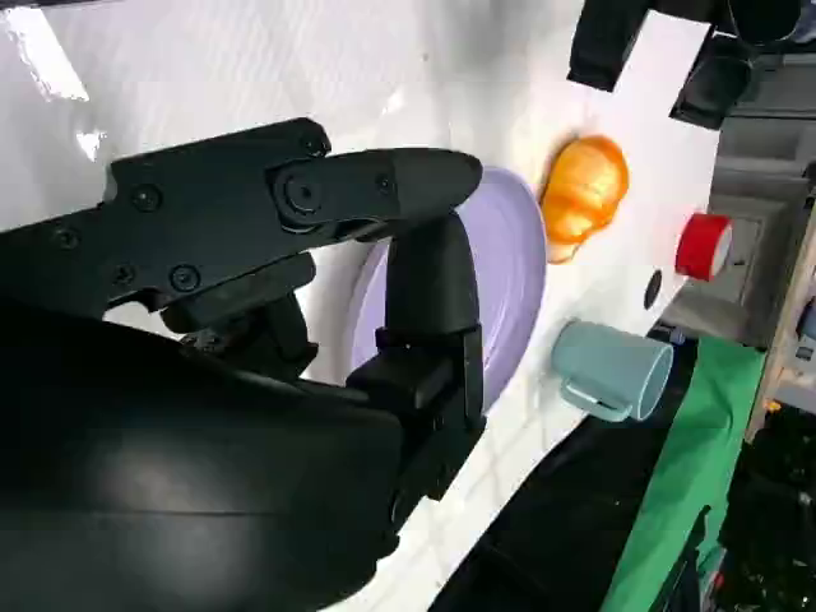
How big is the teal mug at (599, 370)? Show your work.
True size: about 11.2 cm
Edge pixels: (552, 357), (663, 389)
Size in the image = sqrt((663 - 552)^2 + (389 - 357)^2) = 116 px
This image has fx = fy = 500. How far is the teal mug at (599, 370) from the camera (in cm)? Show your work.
Distance from the camera = focal length * true size / size in the image = 500 * 11.2 / 116 = 48.3 cm
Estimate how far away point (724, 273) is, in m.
1.840
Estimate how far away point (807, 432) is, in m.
3.141
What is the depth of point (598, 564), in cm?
78.1
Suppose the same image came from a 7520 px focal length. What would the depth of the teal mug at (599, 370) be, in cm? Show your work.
Distance from the camera = focal length * true size / size in the image = 7520 * 11.2 / 116 = 726.1 cm
